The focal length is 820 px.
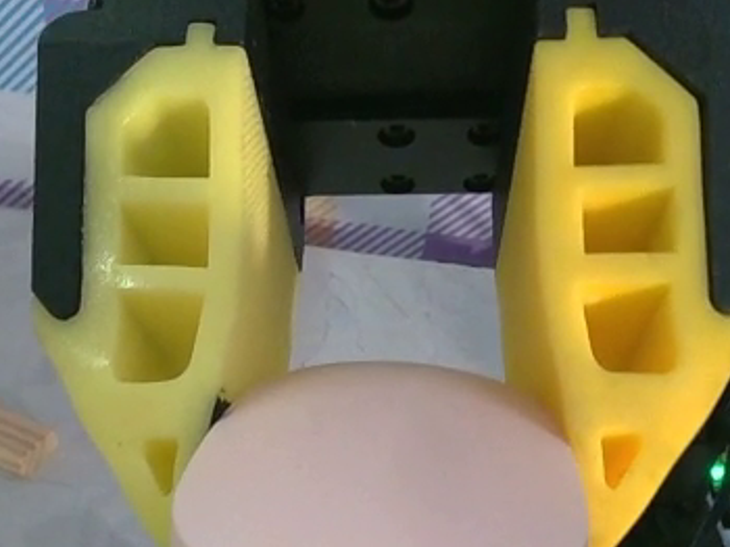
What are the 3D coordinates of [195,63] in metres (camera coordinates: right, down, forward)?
(-0.021, -0.026, 0.101)

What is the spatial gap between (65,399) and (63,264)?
0.460m

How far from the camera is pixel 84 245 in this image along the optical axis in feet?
0.318

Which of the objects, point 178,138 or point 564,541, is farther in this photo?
point 178,138

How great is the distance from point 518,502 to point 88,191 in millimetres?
61

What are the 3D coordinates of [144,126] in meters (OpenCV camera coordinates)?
(-0.027, -0.018, 0.102)

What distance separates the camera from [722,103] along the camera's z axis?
0.313ft

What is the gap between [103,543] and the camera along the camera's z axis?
432 millimetres

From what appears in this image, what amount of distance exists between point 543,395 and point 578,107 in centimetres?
3.5

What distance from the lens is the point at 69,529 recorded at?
0.438m

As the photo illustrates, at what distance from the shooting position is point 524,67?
0.357ft

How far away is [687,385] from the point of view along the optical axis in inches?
3.60

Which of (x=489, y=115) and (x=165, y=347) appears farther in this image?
(x=489, y=115)

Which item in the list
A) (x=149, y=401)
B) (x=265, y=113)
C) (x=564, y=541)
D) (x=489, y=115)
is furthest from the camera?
(x=489, y=115)

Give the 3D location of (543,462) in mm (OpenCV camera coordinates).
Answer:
(18, 19, 82)

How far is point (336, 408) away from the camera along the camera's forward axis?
9.0 cm

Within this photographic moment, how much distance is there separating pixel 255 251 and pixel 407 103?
1.94 inches

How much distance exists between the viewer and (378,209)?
776mm

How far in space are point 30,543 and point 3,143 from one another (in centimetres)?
45.8

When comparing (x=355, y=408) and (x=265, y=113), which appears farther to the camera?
(x=265, y=113)

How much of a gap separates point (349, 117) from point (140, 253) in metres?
0.054

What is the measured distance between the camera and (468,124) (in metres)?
0.143

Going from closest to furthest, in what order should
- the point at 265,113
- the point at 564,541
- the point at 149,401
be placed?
the point at 564,541
the point at 149,401
the point at 265,113
